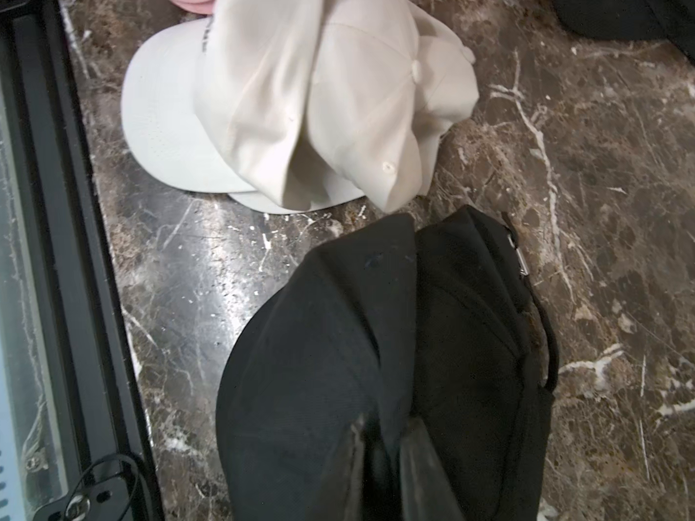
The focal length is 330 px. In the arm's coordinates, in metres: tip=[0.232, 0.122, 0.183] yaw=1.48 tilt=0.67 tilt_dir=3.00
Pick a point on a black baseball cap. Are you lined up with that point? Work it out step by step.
Black baseball cap: at (691, 1)
Going straight down, the gripper lands at: (374, 363)
Error right in the image ~ 0.277 m
Error up in the image ~ 0.292 m
Image right, in the arm's axes = (cos(yaw), sin(yaw)) = (cos(1.48), sin(1.48)) = (0.091, 0.996)
Image up, in the arm's axes = (-sin(yaw), cos(yaw)) = (-0.996, 0.091)
Move = error right * image right + error up * image up = 0.277 * (0.091, 0.996) + 0.292 * (-0.996, 0.091) = (-0.266, 0.302) m
Goal = tip + move = (0.232, 0.122) + (-0.266, 0.302) = (-0.034, 0.424) m
Length of the move = sqrt((-0.266)**2 + 0.302**2) = 0.402 m
Lined up (within 0.02 m)? 0.402 >= 0.02, so no
